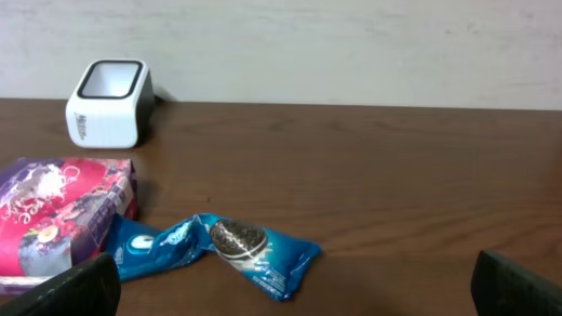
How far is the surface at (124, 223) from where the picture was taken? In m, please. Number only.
0.299
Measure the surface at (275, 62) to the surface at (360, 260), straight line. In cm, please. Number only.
36.3
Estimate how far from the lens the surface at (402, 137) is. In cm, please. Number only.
49.6
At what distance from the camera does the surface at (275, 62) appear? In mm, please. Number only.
564
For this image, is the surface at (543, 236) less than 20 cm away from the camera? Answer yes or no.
No.
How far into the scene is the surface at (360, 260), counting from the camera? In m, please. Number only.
0.306
